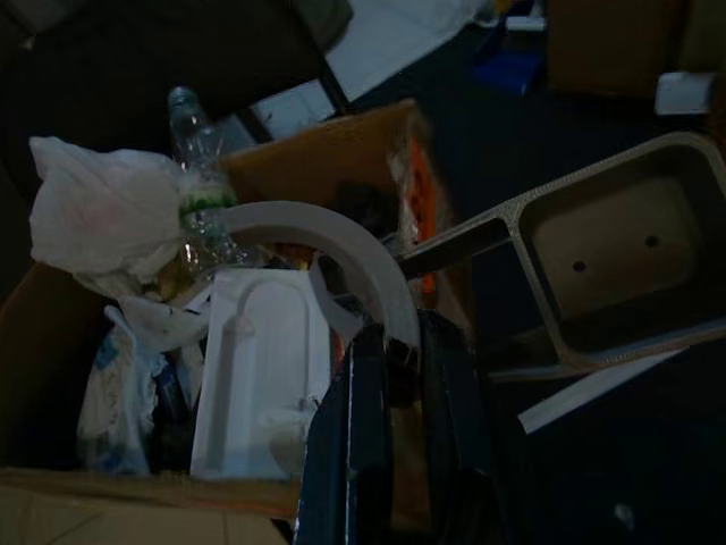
white curved plastic strip (x, y): (x=340, y=240)
sensor-to-spot at pixel (x=222, y=253) distance: 44.2 cm
proximity winner the spot at pixel (x=126, y=362) vs the spot at pixel (x=220, y=457): The spot at pixel (x=220, y=457)
